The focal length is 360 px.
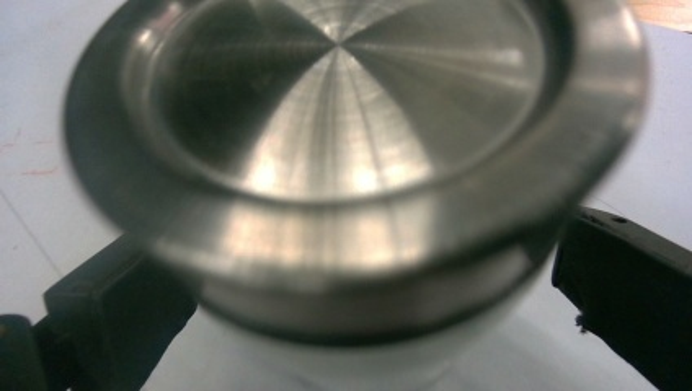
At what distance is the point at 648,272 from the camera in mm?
65

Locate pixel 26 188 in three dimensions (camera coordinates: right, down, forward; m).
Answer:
(-0.162, -0.004, 0.179)

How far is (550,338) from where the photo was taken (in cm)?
11.7

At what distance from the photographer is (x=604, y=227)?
0.073m

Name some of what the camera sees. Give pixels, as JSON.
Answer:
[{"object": "lid", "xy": [351, 105]}]

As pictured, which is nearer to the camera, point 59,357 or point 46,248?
point 59,357

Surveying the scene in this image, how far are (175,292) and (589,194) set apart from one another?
0.144 meters

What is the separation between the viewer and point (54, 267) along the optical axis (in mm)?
152

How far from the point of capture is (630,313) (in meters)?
0.069

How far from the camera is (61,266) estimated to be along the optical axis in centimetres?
15.2

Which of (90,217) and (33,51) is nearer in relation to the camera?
(90,217)

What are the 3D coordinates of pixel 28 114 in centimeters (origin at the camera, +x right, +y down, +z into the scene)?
(-19.0, -4.8, 21.1)

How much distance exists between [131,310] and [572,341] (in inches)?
5.01

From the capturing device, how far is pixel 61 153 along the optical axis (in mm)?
190

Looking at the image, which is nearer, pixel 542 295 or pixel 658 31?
pixel 542 295

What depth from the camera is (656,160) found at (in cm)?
14.9

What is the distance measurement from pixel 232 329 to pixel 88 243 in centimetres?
8.9

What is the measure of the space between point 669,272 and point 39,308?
19.4 centimetres
